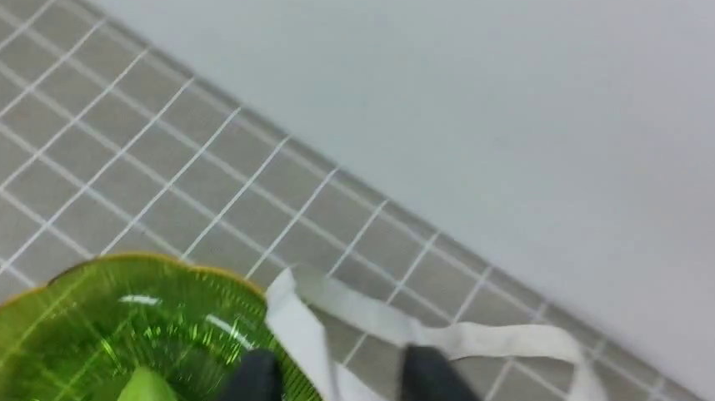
The spot at column 582, row 245 sits 19.7 in from the camera.
The nearer to the camera, of the spot at column 206, row 220 and the spot at column 686, row 10, is the spot at column 686, row 10.
The real-world distance between the spot at column 317, row 384 and the spot at column 686, row 10 is approximately 10.5 in.
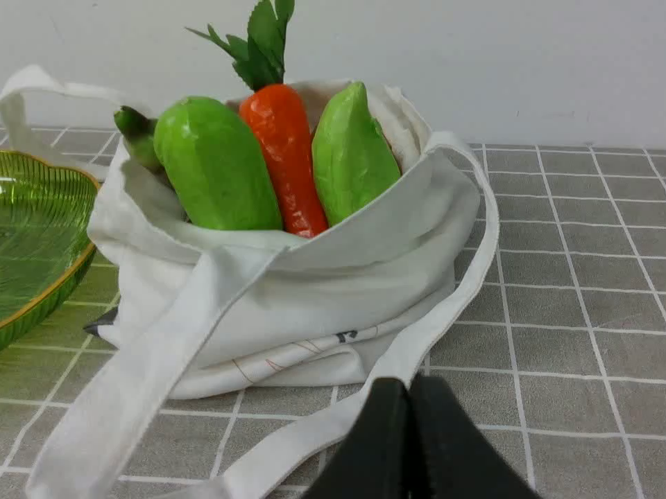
The spot at column 56, row 26 sits 22.3 in from the camera.
The nearer to the camera, of the spot at column 218, row 362 and the spot at column 320, row 214, is the spot at column 218, row 362.
The real-world distance between the spot at column 56, row 26 and the spot at column 588, row 132 is approximately 19.0 in.
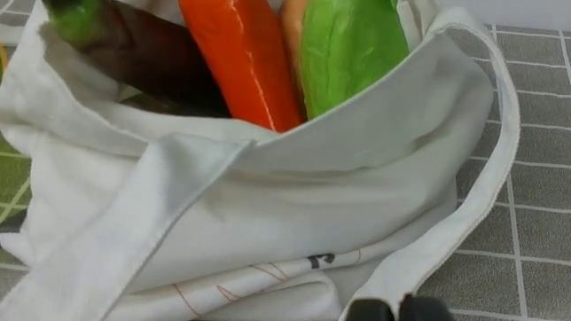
The spot at column 303, row 195 sits 11.7 in from the camera.
The real-world distance between the spot at column 504, row 127 and the spot at column 319, row 100 is approximately 3.0 in.
